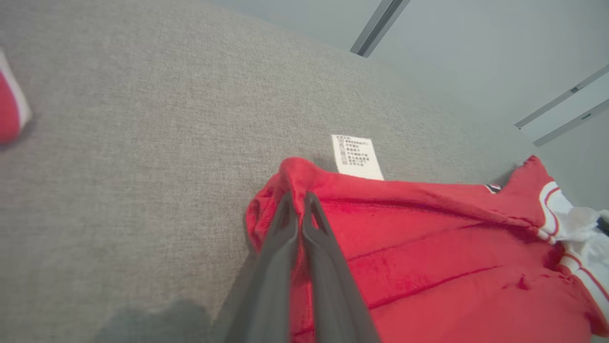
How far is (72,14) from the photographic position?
0.135 metres

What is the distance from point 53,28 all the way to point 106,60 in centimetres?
3.7

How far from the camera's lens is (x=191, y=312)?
3.45 inches

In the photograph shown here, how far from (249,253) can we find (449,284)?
13.0 cm

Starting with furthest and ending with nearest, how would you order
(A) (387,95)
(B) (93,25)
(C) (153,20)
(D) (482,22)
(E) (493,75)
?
(E) (493,75)
(D) (482,22)
(A) (387,95)
(C) (153,20)
(B) (93,25)

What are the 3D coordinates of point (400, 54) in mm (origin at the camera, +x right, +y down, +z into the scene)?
(272, -366, 654)

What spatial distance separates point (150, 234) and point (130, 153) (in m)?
0.041

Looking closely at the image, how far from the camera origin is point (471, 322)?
142mm

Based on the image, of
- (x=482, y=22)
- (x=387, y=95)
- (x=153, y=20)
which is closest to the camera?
(x=153, y=20)

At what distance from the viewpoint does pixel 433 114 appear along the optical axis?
304 mm

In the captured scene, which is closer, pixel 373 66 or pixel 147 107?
pixel 147 107

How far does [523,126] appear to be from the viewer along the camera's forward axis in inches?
42.08

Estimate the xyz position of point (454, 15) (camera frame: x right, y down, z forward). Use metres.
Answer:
(0.384, -0.430, 0.577)

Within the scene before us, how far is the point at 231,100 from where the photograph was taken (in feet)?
0.500

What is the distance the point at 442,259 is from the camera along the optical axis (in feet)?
0.518

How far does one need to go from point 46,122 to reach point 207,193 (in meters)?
0.075

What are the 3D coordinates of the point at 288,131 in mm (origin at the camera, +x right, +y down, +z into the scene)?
(-11, -35, 160)

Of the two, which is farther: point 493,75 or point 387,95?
point 493,75

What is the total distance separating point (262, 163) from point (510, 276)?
0.219m

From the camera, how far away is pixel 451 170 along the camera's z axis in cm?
23.6

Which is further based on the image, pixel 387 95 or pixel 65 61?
pixel 387 95

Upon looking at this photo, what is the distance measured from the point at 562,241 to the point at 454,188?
0.522 feet

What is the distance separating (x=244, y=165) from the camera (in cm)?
13.0
